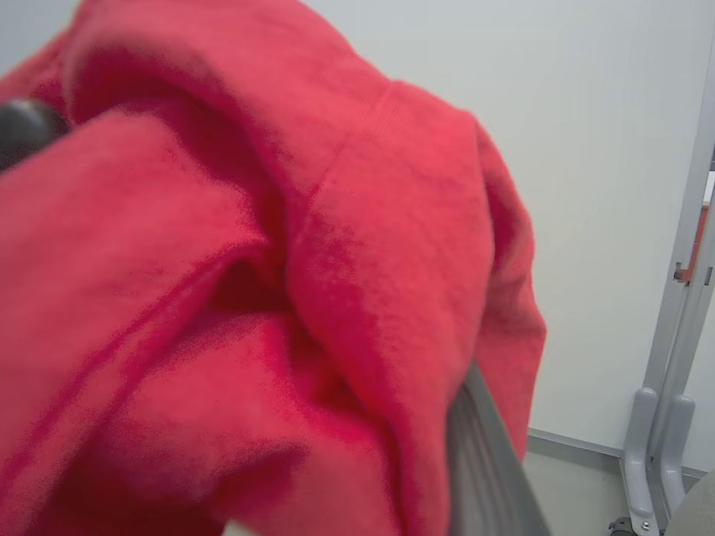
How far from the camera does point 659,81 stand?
0.563 m

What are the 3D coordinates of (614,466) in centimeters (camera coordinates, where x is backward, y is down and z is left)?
(-74.4, 43.8, -56.0)

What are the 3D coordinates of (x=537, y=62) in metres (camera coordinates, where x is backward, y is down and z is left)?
(-0.646, -0.383, -0.333)

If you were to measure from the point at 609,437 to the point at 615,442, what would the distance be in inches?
0.64

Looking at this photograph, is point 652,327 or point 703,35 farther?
point 652,327

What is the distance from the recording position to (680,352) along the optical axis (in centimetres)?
62.8

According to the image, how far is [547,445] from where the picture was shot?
31.84 inches

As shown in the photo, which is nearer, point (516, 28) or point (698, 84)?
point (698, 84)

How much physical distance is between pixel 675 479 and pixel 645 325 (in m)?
0.303

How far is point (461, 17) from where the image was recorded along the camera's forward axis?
2.262 ft

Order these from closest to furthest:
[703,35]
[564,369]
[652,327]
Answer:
[703,35]
[652,327]
[564,369]

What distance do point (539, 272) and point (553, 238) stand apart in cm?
7.3

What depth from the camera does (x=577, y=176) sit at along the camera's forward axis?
0.655 meters

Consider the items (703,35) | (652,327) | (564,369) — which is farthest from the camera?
(564,369)

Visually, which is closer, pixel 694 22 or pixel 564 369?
pixel 694 22

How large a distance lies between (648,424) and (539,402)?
21.0cm

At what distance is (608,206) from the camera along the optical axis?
64.2cm

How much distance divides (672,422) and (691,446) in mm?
71

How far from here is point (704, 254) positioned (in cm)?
58.2

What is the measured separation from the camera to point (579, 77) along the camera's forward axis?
0.619m

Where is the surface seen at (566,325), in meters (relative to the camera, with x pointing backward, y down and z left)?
(-0.723, 0.120, -0.430)

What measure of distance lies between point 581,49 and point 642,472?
2.669 ft

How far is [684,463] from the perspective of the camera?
657 mm
